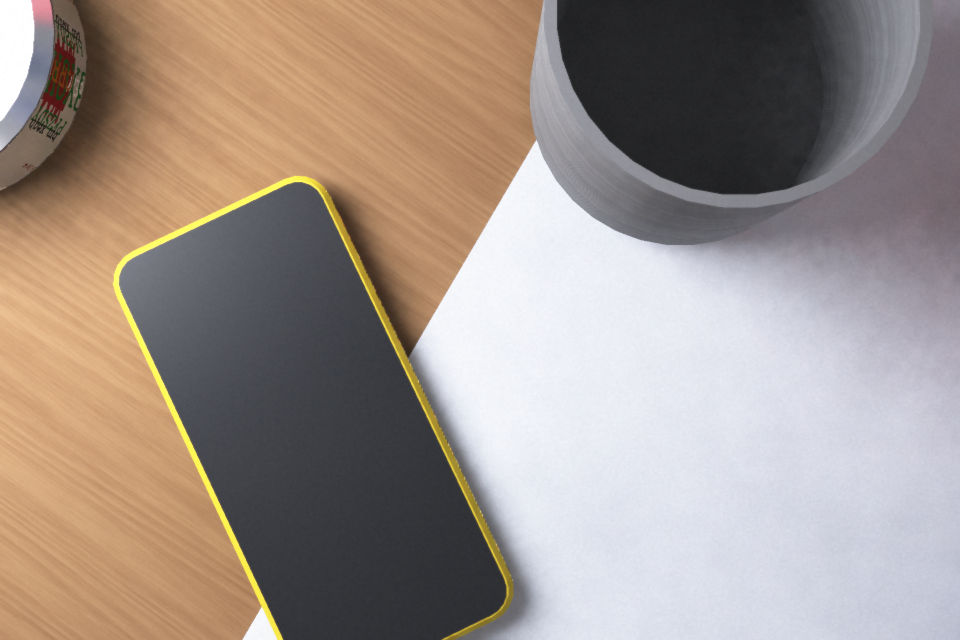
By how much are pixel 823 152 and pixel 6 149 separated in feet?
0.752

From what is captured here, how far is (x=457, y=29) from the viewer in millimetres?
352

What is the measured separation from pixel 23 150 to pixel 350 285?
101 millimetres

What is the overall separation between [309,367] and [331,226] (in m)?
0.042

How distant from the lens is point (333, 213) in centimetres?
34.0

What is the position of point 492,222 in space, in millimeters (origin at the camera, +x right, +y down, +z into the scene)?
(4, -29, 347)

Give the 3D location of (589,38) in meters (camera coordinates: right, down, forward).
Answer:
(0.033, -0.085, 0.345)

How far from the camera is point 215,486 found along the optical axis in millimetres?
336

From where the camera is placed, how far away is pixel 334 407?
1.104 ft

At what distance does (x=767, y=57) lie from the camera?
0.345 meters

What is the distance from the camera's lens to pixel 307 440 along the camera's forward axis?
0.336 meters

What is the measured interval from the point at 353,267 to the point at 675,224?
3.77 inches

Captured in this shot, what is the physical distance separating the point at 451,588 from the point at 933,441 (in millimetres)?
150

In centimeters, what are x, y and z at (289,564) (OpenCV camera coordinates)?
(-5.5, 7.1, 33.4)

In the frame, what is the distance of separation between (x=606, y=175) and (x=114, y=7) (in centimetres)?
16.9

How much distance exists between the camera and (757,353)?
0.345 m

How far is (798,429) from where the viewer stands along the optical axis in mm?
344

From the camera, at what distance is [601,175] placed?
0.289 metres
